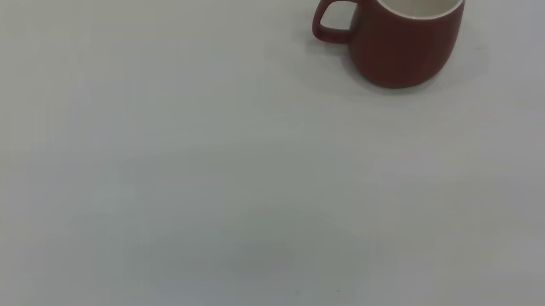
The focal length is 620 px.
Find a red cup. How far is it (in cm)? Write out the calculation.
Position in the image: (401, 34)
Edge pixels: (313, 32), (457, 32)
Apparent size = 457 - 313 = 144 px
True size ≈ 12.6 cm
Distance from the camera = focal length * true size / apparent size = 620 * 12.6 / 144 = 54.2 cm
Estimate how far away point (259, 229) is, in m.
0.52
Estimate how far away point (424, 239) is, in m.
0.51
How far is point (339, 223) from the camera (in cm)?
51.6
